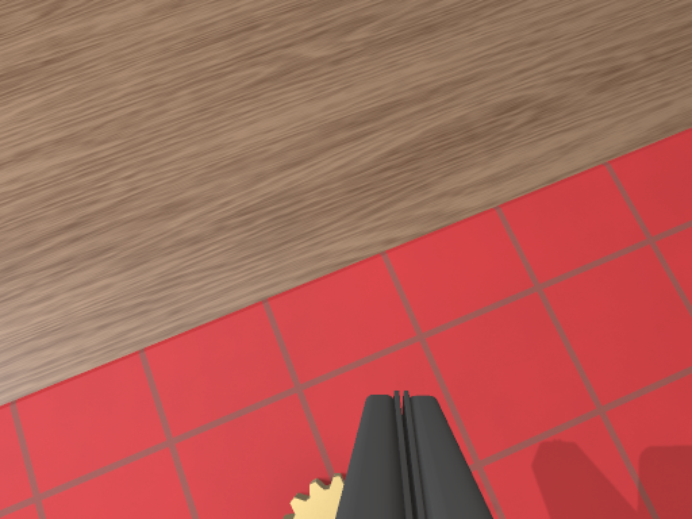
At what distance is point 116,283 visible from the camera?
36.63 inches

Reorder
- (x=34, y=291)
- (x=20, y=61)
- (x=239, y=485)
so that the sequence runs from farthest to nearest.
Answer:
(x=20, y=61)
(x=34, y=291)
(x=239, y=485)

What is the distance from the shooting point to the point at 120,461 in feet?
0.791

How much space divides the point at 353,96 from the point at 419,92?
0.369ft

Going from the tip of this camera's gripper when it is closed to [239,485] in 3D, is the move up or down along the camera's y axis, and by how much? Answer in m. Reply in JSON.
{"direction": "down", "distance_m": 0.060}

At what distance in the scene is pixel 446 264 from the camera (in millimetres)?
262

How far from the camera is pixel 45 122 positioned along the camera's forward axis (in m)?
1.003

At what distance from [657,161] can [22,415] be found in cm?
29.7

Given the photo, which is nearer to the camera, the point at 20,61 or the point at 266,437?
the point at 266,437

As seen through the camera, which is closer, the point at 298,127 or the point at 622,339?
the point at 622,339

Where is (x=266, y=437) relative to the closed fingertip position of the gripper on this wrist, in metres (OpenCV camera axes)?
(-0.042, 0.042, 0.130)

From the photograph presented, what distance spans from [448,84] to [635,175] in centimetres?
79.1

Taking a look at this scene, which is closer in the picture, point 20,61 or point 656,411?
point 656,411

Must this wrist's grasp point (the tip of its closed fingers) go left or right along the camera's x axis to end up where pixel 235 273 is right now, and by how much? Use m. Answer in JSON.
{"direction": "left", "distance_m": 0.182}

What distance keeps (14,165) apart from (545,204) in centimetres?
96.3

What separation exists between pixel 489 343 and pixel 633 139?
2.878ft

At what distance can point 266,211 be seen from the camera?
960 mm

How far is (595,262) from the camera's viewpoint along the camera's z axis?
26.2 centimetres

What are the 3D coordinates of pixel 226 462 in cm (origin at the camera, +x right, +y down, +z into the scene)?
(-4.8, 8.2, 24.1)

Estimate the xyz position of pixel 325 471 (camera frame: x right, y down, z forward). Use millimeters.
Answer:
(-8, 85, 240)

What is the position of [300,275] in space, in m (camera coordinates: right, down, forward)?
(-0.070, 0.024, 0.933)

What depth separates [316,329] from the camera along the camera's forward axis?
255 millimetres

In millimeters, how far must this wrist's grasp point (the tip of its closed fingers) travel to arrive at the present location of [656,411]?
180

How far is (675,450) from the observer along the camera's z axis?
0.241m

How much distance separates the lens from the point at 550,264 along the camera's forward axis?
0.859 feet

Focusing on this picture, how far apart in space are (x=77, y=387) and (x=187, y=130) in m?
0.810

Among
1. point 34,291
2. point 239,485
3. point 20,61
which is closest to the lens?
point 239,485
